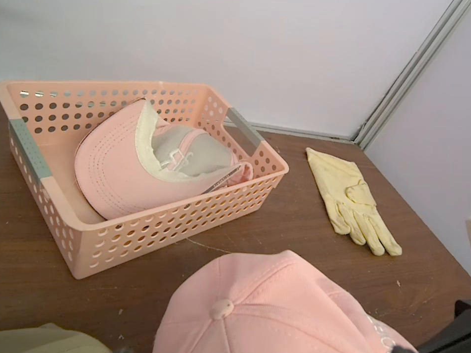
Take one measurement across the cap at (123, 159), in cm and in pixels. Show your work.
True span: about 17.6 cm
Edges: (75, 174), (209, 135)
Apparent span = sqrt((209 - 75)^2 + (174 - 135)^2) = 140 px
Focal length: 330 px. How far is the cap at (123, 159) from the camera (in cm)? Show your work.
Distance from the camera = focal length * true span / apparent span = 330 * 17.6 / 140 = 41.5 cm
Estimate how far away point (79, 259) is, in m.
0.296
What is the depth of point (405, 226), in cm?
68.5
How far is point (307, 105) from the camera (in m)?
0.760
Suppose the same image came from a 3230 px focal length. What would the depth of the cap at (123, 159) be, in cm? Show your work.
Distance from the camera = focal length * true span / apparent span = 3230 * 17.6 / 140 = 406.1 cm
